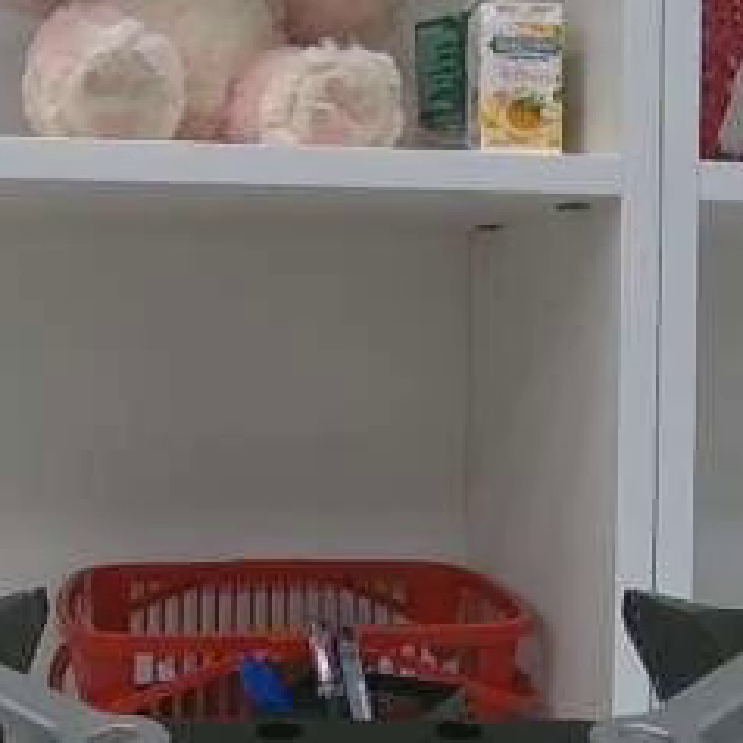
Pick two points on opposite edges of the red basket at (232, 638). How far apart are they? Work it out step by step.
Actual size ≈ 22.5 cm
Opposite edges: (63, 638), (522, 638)
Apparent size = 522 − 63 = 459 px
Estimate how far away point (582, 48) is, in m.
0.593
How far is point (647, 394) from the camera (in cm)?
54.9
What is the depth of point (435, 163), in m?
0.534
